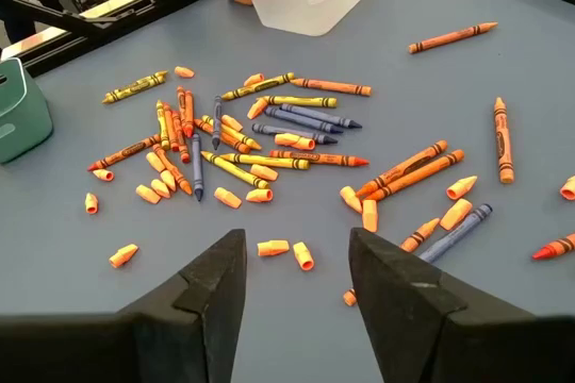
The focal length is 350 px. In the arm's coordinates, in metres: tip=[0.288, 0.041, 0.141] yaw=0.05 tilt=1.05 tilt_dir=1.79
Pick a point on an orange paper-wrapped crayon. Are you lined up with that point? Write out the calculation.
Orange paper-wrapped crayon: pixel (421, 159)
Going straight down, the gripper lands at: (348, 356)
Gap right in the image ≈ 0.081 m
Gap up in the image ≈ 0.145 m
Image right, in the arm's axes = (cos(yaw), sin(yaw)) = (cos(0.05), sin(0.05)) = (0.999, 0.050)
Image up, in the arm's axes = (-sin(yaw), cos(yaw)) = (-0.050, 0.999)
Move = gap right × image right + gap up × image up = 0.081 × (0.999, 0.050) + 0.145 × (-0.050, 0.999) = (0.074, 0.149) m
New position = tip + move = (0.288, 0.041) + (0.074, 0.149) = (0.362, 0.190) m
Length of the move = √(0.074² + 0.149²) = 0.166 m
Lined up (within 0.02 m)? 0.166 ≥ 0.02, so no
